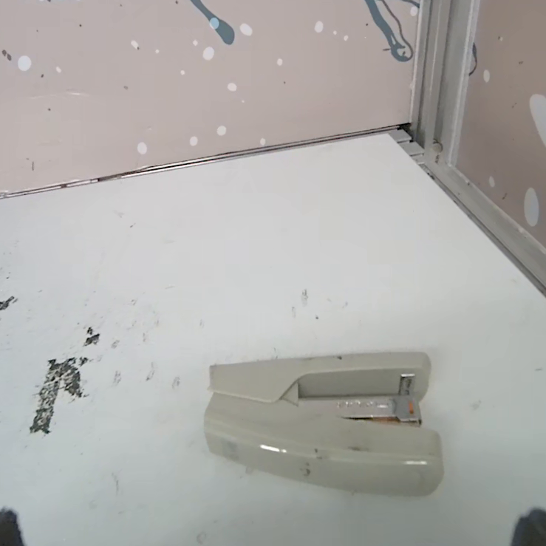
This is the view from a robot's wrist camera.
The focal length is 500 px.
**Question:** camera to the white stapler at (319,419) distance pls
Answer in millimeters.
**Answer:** 210 millimeters

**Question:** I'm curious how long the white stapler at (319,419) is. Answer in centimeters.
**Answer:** 9.2 centimeters

